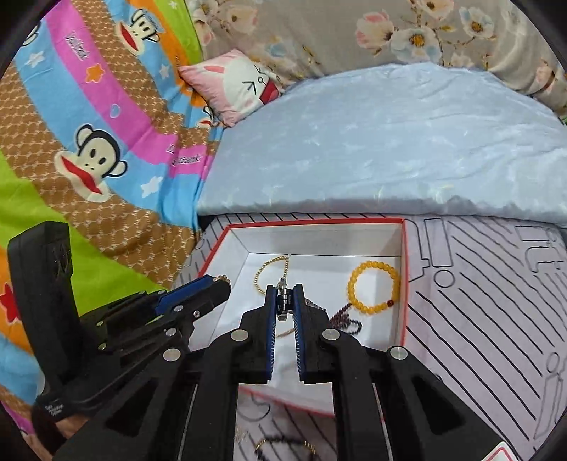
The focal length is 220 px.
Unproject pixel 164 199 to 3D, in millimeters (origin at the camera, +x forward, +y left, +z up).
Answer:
(456, 281, 93)

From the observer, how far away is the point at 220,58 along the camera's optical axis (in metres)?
0.667

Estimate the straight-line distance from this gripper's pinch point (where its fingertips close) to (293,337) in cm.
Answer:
12.2

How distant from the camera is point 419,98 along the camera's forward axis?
0.430 metres

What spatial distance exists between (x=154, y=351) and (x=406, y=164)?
360 mm

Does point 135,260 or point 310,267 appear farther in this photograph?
point 135,260

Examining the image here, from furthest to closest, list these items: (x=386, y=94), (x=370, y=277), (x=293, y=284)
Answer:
(x=386, y=94)
(x=293, y=284)
(x=370, y=277)

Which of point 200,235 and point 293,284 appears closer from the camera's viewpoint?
point 293,284

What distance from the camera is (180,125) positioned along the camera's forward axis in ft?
1.862

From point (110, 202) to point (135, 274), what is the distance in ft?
0.559

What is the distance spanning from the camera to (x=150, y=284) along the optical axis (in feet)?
1.277

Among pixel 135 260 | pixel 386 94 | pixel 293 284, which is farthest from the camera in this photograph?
pixel 386 94

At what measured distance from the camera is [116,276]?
329 millimetres

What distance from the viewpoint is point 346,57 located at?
0.666 metres

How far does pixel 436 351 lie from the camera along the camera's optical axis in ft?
0.504

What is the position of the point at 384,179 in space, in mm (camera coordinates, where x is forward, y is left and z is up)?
(282, -142, 84)

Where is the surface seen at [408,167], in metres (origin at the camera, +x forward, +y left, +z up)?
(0.278, -0.184, 0.107)

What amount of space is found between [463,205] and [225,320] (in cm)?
35.2

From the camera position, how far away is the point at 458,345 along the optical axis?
0.476ft

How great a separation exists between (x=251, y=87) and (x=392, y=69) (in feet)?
1.899

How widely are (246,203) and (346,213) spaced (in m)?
0.171

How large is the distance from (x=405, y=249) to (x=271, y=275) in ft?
0.582

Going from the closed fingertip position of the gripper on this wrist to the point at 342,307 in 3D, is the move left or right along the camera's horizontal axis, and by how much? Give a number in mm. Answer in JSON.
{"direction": "right", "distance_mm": 62}

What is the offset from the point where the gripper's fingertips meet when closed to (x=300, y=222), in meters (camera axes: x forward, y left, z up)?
(0.122, -0.017, 0.055)

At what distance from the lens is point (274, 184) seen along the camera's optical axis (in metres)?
0.369

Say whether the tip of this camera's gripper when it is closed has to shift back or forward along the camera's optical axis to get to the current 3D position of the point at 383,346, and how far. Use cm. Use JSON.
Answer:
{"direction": "forward", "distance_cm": 5.3}

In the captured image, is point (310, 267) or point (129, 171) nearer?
point (310, 267)
